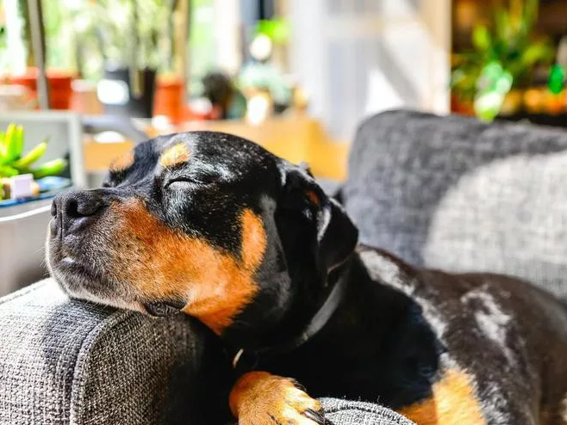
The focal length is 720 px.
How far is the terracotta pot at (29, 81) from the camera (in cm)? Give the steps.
Opposite edges: (4, 81), (71, 86)
Actual size ≈ 24.3 cm
Size in the image = sqrt((71 - 4)^2 + (86 - 81)^2) = 67 px
Distance from the camera = focal length * actual size / size in the image = 720 * 24.3 / 67 = 261.1 cm
